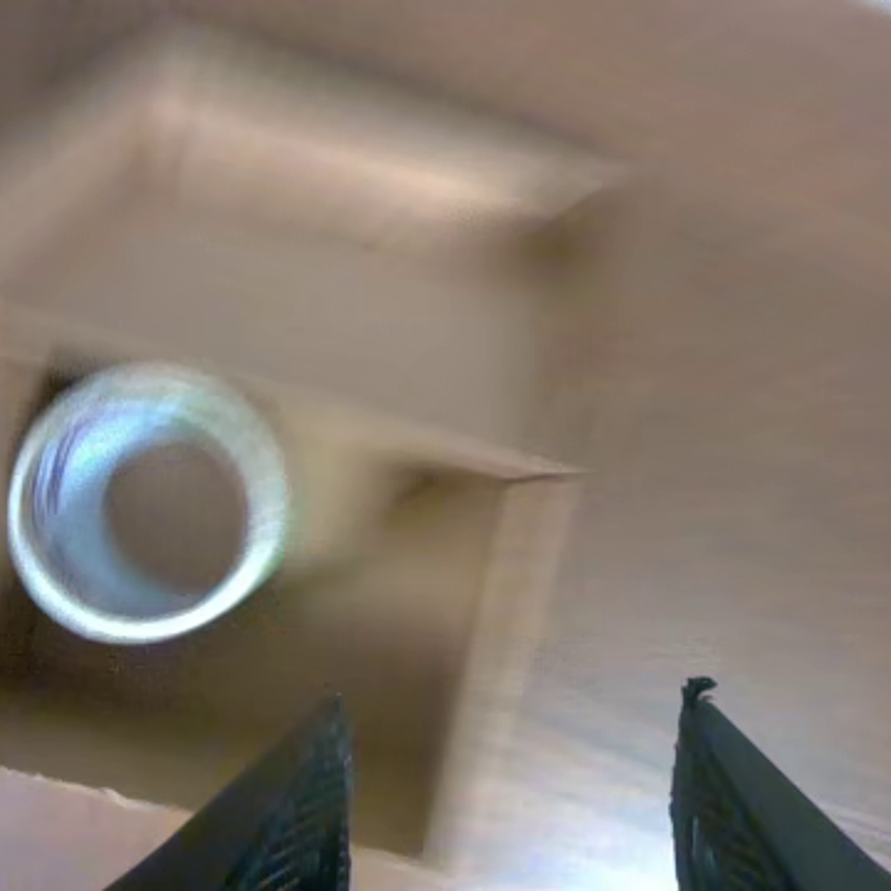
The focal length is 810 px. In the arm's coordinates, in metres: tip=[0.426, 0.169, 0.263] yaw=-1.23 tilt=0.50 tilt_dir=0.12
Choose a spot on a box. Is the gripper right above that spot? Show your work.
Box: pixel (261, 221)
Going straight down, the gripper lands at: (445, 552)
Gap right in the image ≈ -0.088 m
Gap up in the image ≈ 0.154 m
Image right, in the arm's axes = (cos(yaw), sin(yaw)) = (cos(-1.23), sin(-1.23)) = (0.334, -0.942)
Image up, in the arm's axes = (-sin(yaw), cos(yaw)) = (0.942, 0.334)
Move = gap right · image right + gap up · image up = -0.088 · (0.334, -0.942) + 0.154 · (0.942, 0.334) = (0.116, 0.134) m
Target = tip + move = (0.426, 0.169) + (0.116, 0.134) = (0.542, 0.303) m
Length of the move = √(0.116² + 0.134²) = 0.177 m
Lined up (within 0.02 m)? 0.177 ≥ 0.02, so no
